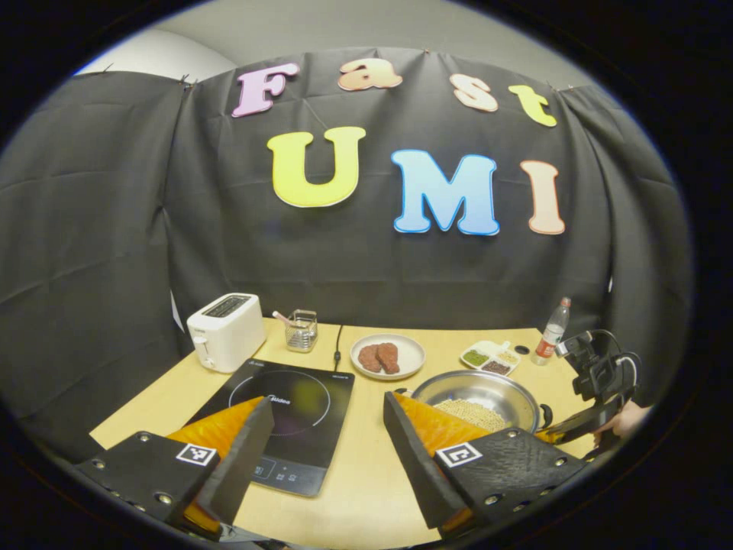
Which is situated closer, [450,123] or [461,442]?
[461,442]

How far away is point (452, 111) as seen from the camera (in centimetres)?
66.5

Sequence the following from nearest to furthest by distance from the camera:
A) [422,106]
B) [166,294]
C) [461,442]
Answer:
[461,442] → [422,106] → [166,294]

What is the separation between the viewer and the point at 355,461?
30.8 cm

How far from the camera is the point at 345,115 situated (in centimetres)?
69.9

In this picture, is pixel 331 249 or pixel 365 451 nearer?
pixel 365 451

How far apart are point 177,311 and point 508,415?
4.514 feet

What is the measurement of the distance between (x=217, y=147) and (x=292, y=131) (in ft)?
1.132

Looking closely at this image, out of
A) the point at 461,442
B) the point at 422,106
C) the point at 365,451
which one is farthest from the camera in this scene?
the point at 422,106

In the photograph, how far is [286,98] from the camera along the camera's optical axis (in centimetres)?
67.9

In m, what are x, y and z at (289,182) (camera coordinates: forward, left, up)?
(0.778, 0.261, 0.374)

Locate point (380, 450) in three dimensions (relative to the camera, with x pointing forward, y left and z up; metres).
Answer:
(0.337, -0.042, -0.360)

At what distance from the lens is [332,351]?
0.695 meters

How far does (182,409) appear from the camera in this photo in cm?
35.3

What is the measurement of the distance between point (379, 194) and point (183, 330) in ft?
3.807

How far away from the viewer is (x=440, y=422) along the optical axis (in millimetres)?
106

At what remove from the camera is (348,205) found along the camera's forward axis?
0.793 metres

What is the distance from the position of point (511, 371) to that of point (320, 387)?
53.1 centimetres

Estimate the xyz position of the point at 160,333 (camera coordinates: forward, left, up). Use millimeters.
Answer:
(740, 868, -286)

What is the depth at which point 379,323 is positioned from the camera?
90.6 cm

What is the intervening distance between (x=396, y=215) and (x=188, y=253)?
2.949 ft

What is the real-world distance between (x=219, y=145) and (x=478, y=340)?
130.0cm

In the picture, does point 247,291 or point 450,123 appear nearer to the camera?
point 450,123
